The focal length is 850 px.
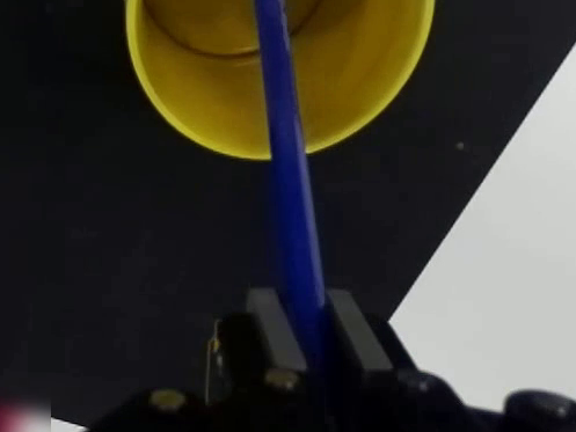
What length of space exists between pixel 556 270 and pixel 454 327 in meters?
0.052

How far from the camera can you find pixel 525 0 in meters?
0.342

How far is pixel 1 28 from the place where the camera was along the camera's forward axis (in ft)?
1.013

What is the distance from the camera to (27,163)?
0.335 metres

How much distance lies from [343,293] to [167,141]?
190 millimetres

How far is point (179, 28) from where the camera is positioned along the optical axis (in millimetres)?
308

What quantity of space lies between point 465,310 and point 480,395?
55 millimetres

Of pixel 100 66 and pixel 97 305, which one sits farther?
pixel 97 305

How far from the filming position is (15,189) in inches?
13.36

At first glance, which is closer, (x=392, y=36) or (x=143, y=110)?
(x=392, y=36)

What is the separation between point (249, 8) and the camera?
309 mm

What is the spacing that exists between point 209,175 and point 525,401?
0.778 feet

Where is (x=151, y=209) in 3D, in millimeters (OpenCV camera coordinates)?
(-59, -3, 355)

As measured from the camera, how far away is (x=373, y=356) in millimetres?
142

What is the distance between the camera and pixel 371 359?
0.141 m

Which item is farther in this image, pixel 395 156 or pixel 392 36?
pixel 395 156

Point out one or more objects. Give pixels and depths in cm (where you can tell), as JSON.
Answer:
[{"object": "slender blue rod", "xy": [281, 79], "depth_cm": 19.8}, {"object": "yellow-lined white ceramic mug", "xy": [387, 23]}]

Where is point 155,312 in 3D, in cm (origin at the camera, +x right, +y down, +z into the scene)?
(-6.1, 4.4, 38.0)
